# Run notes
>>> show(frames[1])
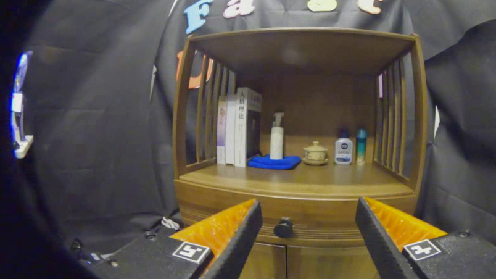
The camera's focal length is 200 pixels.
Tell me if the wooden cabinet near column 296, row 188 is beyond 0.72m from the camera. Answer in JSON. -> {"answer": false}
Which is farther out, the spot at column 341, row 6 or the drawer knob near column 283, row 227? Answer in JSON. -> {"answer": "spot at column 341, row 6"}
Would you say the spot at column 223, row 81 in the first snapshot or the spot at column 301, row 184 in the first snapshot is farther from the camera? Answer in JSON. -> {"answer": "spot at column 223, row 81 in the first snapshot"}
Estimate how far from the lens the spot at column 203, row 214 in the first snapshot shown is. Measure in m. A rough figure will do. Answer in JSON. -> {"answer_m": 0.43}
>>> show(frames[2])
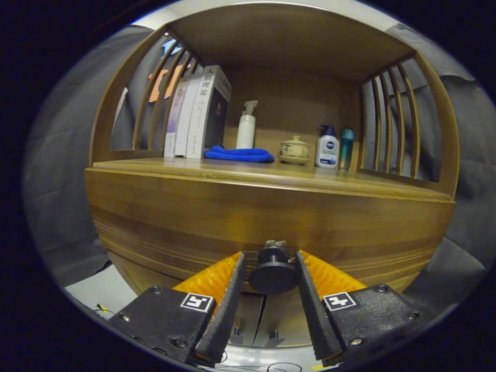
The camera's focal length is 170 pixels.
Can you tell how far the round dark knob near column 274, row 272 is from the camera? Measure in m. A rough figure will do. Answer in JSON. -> {"answer_m": 0.10}
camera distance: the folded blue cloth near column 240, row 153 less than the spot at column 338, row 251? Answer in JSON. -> {"answer": false}
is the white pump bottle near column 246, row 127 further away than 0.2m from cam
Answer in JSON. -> {"answer": true}
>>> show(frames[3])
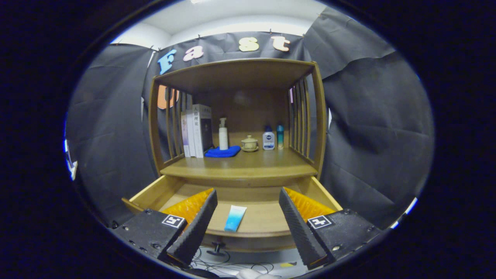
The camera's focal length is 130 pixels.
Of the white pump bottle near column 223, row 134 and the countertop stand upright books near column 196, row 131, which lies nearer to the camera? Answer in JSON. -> {"answer": "countertop stand upright books"}
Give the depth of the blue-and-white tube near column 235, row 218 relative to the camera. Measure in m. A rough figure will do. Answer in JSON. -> {"answer_m": 0.27}
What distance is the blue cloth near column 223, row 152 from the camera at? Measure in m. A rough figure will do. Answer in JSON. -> {"answer_m": 0.53}
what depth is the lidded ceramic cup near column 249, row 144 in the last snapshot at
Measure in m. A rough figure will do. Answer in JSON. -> {"answer_m": 0.59}
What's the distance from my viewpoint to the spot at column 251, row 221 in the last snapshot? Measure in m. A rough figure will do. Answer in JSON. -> {"answer_m": 0.27}
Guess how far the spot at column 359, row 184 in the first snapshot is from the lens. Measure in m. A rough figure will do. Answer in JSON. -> {"answer_m": 0.38}
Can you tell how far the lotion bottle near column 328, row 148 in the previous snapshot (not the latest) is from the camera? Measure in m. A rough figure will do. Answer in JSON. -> {"answer_m": 0.40}
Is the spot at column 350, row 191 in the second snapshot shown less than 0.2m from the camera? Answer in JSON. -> {"answer": true}
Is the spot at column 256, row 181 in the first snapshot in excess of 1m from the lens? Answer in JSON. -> {"answer": false}
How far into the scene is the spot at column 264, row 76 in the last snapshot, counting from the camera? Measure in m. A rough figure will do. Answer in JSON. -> {"answer_m": 0.41}
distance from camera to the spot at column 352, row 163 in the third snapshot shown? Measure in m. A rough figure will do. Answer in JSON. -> {"answer_m": 0.61}
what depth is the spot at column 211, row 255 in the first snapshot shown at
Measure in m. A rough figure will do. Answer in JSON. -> {"answer_m": 0.08}
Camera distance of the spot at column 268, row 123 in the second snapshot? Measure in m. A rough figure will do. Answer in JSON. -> {"answer_m": 0.44}
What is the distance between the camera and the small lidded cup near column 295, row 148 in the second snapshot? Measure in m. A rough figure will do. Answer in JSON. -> {"answer_m": 0.37}
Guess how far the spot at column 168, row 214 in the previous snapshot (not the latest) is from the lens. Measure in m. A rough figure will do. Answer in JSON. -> {"answer_m": 0.14}
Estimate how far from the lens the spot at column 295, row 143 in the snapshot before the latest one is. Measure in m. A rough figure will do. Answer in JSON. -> {"answer_m": 0.37}
